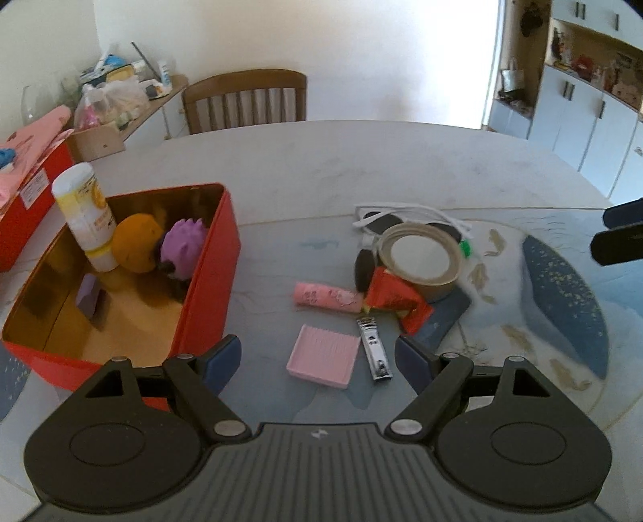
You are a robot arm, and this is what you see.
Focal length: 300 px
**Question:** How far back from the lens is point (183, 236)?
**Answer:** 218 millimetres.

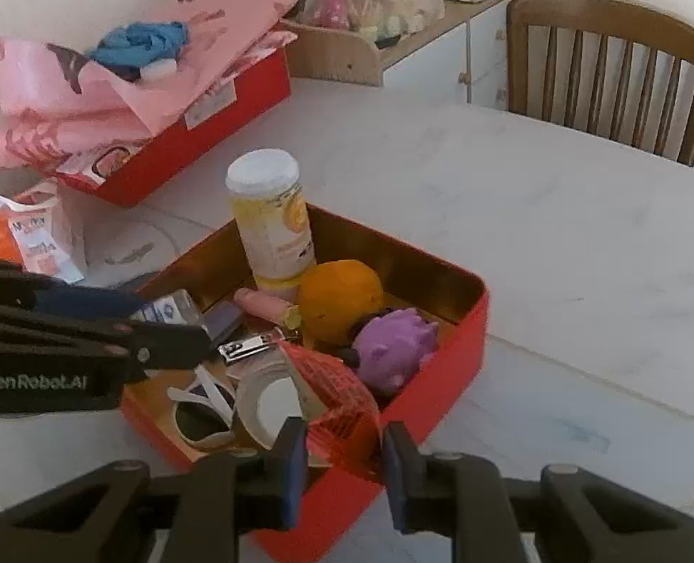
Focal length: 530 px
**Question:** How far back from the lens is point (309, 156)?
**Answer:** 542 millimetres.

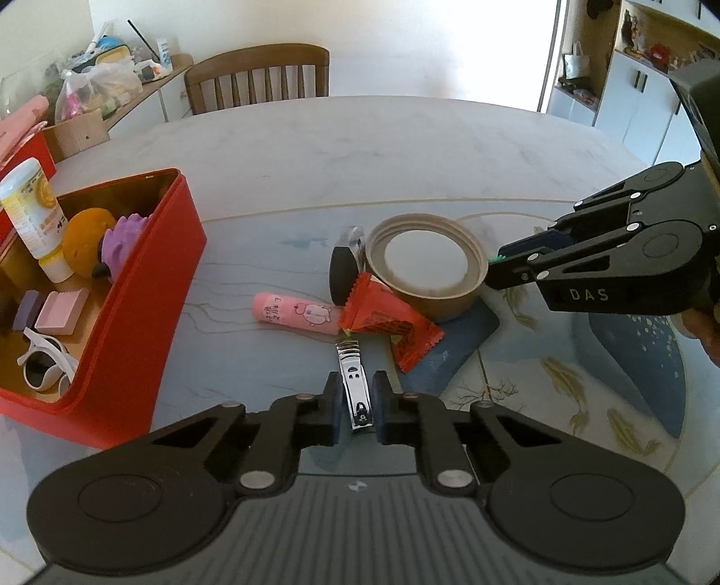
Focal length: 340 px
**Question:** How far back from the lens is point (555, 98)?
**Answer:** 2130 millimetres.

